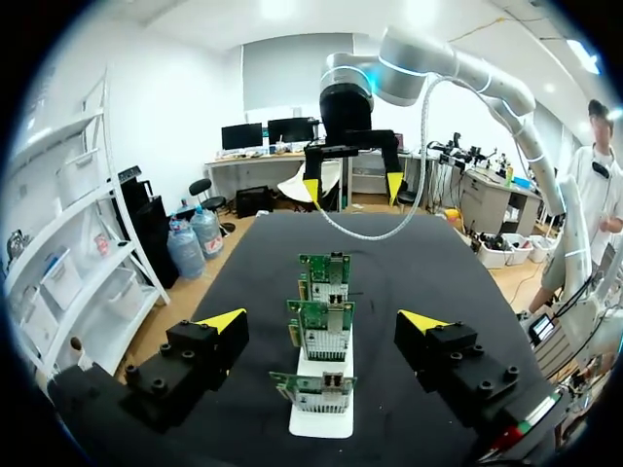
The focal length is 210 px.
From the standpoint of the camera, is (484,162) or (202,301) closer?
(202,301)

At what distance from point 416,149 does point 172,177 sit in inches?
120.38

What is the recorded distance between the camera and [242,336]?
9.2 cm

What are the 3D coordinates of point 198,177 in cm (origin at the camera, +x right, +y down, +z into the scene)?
(-156.1, -76.9, 219.0)

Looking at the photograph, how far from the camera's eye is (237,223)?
2385mm

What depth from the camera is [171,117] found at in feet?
4.930

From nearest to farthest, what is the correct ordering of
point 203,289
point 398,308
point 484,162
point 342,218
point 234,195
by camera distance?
point 398,308, point 342,218, point 203,289, point 484,162, point 234,195

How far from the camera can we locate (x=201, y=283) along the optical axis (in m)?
1.454

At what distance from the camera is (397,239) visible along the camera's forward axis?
55.2cm

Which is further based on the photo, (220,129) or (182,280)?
(220,129)

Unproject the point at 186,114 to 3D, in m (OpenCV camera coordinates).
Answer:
(-1.612, -1.484, 1.726)

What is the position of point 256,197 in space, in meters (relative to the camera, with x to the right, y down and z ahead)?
(-0.848, -0.540, 2.572)

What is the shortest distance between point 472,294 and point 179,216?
2.158 metres

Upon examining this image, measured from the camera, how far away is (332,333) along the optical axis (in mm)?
205

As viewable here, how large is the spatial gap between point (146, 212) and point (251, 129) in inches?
77.79

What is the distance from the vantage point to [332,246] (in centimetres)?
53.5

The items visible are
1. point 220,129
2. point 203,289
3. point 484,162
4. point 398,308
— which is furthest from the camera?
point 220,129

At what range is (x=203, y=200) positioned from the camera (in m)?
2.060

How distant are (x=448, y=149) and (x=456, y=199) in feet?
1.940

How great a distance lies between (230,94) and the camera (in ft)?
8.149

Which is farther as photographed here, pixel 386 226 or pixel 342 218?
pixel 342 218

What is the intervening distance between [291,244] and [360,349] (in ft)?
1.106

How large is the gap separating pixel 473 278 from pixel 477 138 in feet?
10.365
